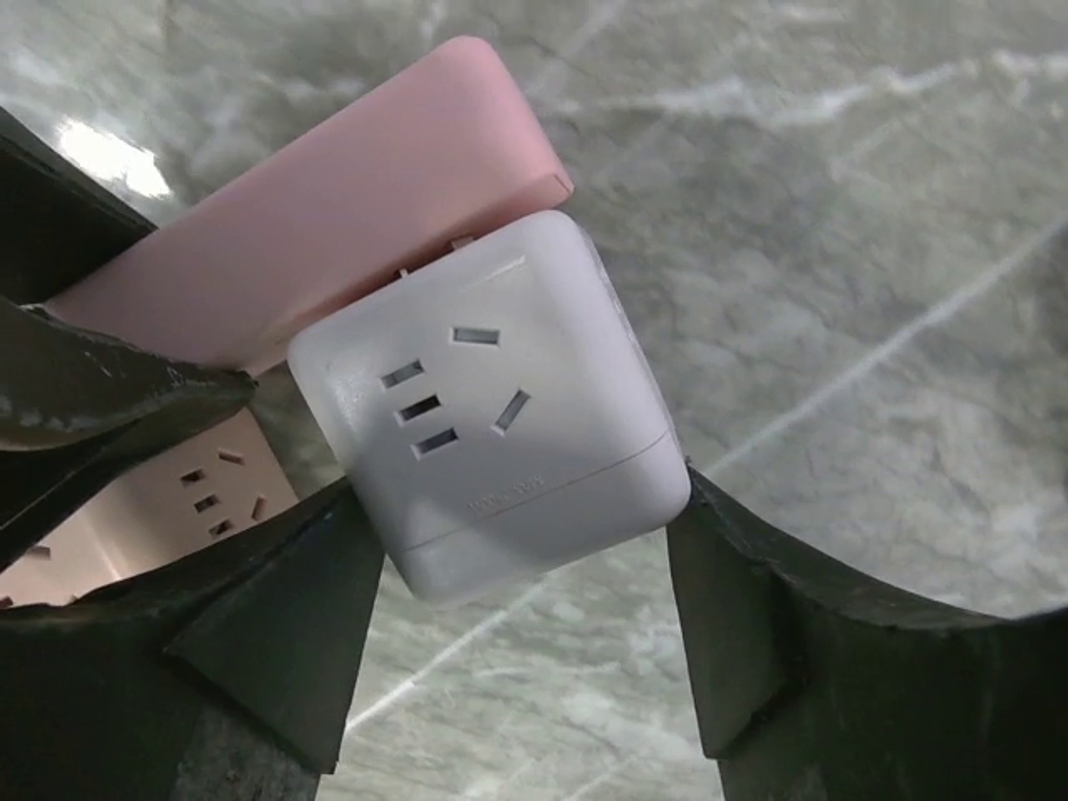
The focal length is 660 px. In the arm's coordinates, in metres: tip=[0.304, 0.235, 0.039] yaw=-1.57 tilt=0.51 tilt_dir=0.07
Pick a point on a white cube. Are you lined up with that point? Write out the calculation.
White cube: pixel (499, 418)
Where the gripper would land: (522, 478)
Offset right in the picture: about -0.001 m
Offset up in the picture: about 0.027 m
Picture right, in the arm's axes = (cos(yaw), sin(yaw)) = (cos(-1.57), sin(-1.57)) = (0.001, -1.000)
Picture up, in the arm's axes = (-sin(yaw), cos(yaw)) = (1.000, 0.001)
Move = offset right * picture right + offset up * picture up = -0.001 * (0.001, -1.000) + 0.027 * (1.000, 0.001) = (0.027, 0.001) m
Target = tip + move = (0.304, 0.235) + (0.027, 0.001) = (0.331, 0.236) m
Distance to move = sqrt(0.027^2 + 0.001^2) = 0.027 m
Lined up (within 0.02 m)? 0.027 >= 0.02, so no
